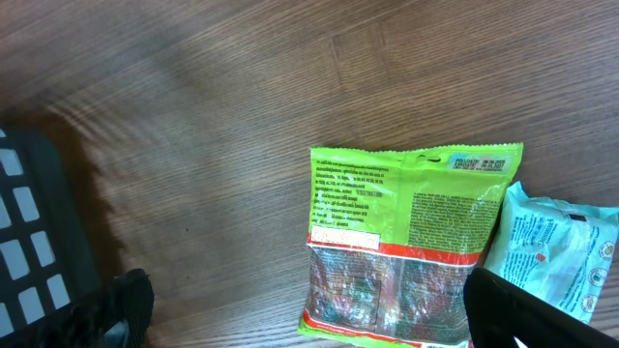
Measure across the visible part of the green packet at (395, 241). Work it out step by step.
Physical size ≈ 12.4 cm
Edge pixels: (307, 235), (484, 248)
Size in the image = sqrt((484 - 307)^2 + (248 - 235)^2) = 177 px
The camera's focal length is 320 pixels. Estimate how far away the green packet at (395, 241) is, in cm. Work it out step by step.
Depth = focal length * physical size / size in the image = 320 * 12.4 / 177 = 22.4 cm
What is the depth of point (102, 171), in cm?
28.2
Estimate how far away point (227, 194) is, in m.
0.268
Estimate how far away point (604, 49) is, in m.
0.217
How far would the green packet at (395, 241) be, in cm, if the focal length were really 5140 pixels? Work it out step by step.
Depth = focal length * physical size / size in the image = 5140 * 12.4 / 177 = 360.1 cm
